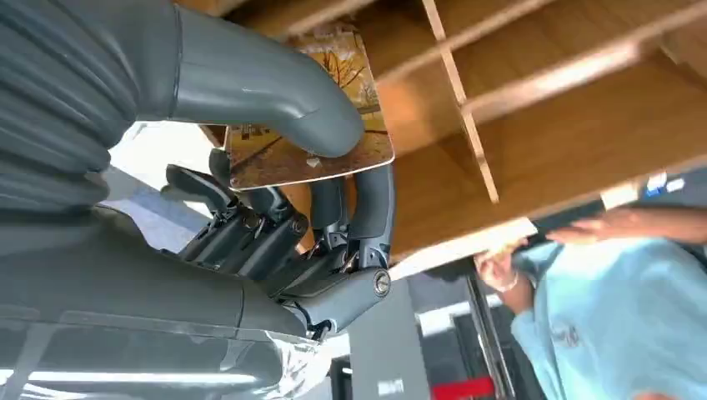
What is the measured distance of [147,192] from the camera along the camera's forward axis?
1.645m
